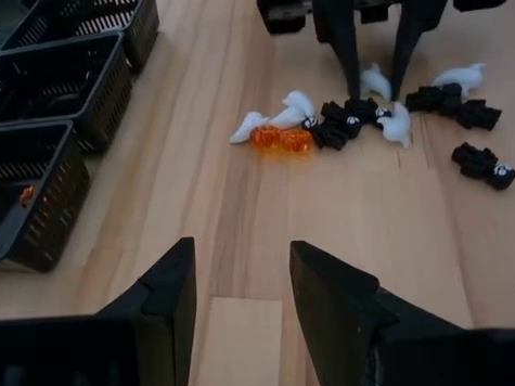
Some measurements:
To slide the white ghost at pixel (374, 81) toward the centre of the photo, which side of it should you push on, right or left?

right

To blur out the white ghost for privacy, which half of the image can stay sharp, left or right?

left

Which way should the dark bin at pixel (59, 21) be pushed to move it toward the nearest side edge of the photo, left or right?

left

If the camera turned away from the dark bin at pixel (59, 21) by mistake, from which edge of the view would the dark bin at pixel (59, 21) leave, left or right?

left

